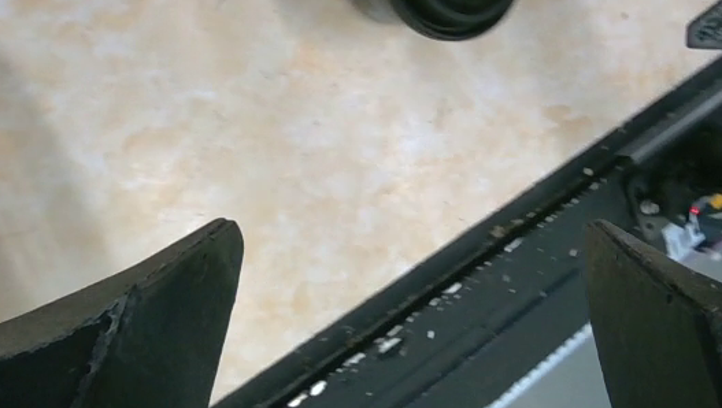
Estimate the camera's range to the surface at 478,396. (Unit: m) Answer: Around 0.50 m.
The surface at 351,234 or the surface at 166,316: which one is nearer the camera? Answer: The surface at 166,316 is closer to the camera.
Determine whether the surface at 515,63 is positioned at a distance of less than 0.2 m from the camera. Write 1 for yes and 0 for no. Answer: 0
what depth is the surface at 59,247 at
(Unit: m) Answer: It's about 0.36 m away.
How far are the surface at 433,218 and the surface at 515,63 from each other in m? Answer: Roughly 0.14 m.
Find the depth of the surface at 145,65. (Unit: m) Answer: I'd say 0.35 m.
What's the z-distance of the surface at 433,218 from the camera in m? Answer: It's about 0.45 m away.
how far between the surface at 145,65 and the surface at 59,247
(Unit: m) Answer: 0.12 m
